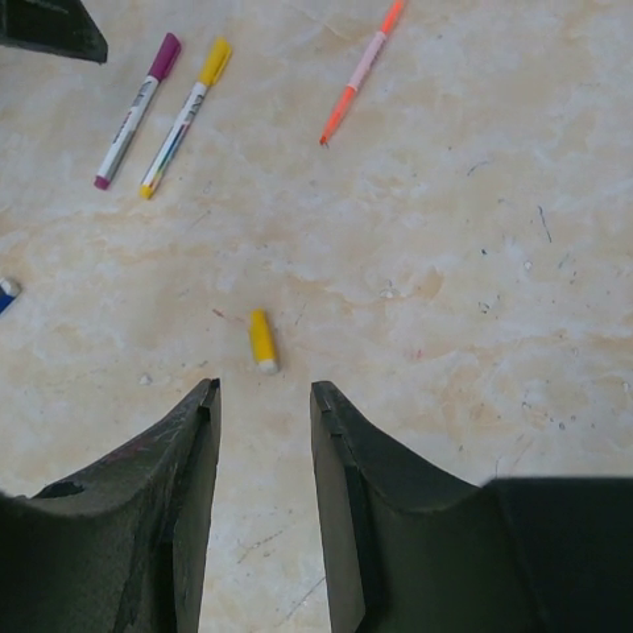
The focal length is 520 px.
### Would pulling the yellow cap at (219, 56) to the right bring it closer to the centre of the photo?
yes

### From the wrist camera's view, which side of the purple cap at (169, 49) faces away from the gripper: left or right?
left

